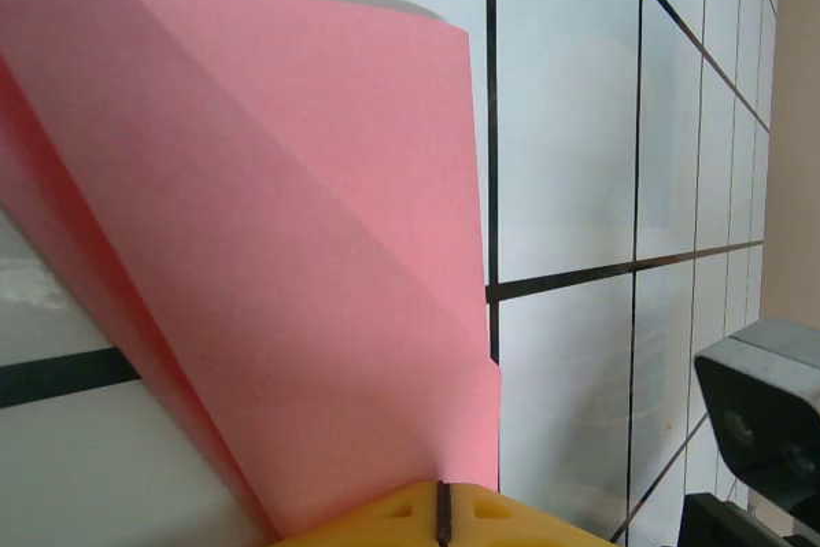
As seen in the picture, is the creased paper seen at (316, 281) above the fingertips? yes
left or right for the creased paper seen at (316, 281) left
